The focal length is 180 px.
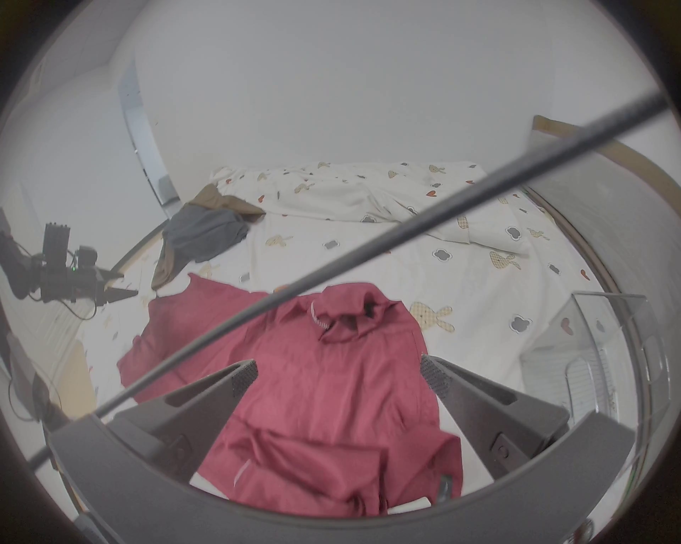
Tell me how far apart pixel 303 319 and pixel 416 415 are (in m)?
0.233

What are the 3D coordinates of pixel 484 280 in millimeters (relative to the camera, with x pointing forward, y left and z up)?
(330, -308, -16)

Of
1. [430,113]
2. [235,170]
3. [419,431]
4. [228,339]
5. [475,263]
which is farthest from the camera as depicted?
[235,170]

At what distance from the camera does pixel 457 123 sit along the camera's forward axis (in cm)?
64.6

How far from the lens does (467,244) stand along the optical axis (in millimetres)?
418

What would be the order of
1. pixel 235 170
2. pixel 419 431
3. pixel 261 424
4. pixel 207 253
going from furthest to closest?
pixel 235 170 > pixel 207 253 > pixel 261 424 > pixel 419 431

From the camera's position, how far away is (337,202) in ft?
1.925

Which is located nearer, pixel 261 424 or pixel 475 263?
pixel 261 424

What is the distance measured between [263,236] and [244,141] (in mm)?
937

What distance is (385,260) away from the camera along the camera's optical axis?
1.366 ft

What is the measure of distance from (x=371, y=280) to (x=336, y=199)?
342mm

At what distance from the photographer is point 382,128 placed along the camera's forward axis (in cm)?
75.9

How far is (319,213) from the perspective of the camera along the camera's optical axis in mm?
615

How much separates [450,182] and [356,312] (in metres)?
0.699

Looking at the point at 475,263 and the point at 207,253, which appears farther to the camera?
the point at 207,253

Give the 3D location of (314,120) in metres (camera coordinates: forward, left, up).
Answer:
(0.810, 0.140, 0.816)

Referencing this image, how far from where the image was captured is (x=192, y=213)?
0.514 metres

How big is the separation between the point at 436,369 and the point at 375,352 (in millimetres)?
198

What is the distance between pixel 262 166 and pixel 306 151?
1.155ft

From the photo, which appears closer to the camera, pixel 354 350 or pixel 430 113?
pixel 354 350

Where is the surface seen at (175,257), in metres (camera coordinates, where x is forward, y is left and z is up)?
(0.494, 0.559, 0.053)

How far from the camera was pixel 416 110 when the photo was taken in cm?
66.1

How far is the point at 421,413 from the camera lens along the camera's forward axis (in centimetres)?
18.4
